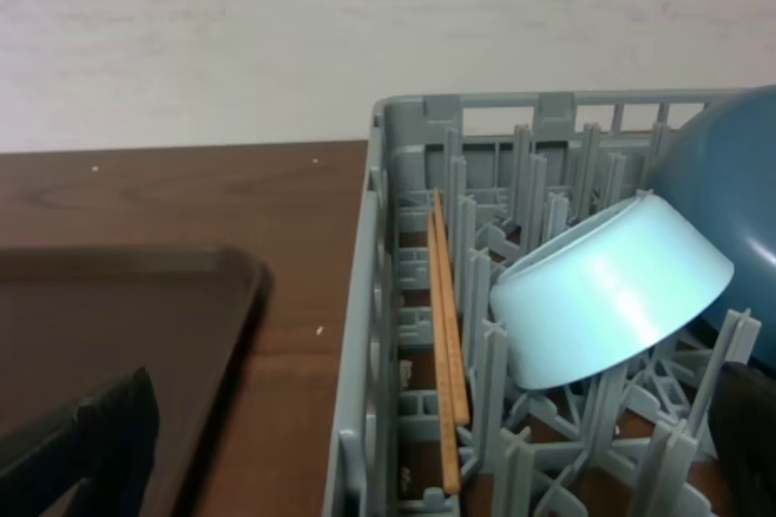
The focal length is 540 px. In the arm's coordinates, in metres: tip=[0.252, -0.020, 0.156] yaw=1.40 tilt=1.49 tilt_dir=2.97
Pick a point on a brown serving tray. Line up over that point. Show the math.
Brown serving tray: pixel (35, 322)
Where the gripper would land: below the image
Gap right in the image ~ -0.270 m
Gap up in the image ~ 0.209 m
Image right, in the arm's axes = (cos(yaw), sin(yaw)) = (cos(1.40), sin(1.40)) = (0.170, 0.985)
Image up, in the arm's axes = (-sin(yaw), cos(yaw)) = (-0.985, 0.170)
Move = gap right * image right + gap up * image up = -0.270 * (0.170, 0.985) + 0.209 * (-0.985, 0.170) = (-0.252, -0.230) m
Goal = tip + move = (0.252, -0.020) + (-0.252, -0.230) = (0.000, -0.250) m
Distance to move = sqrt((-0.252)**2 + (-0.230)**2) = 0.341 m
Already lined up (within 0.02 m)? 0.341 >= 0.02, so no
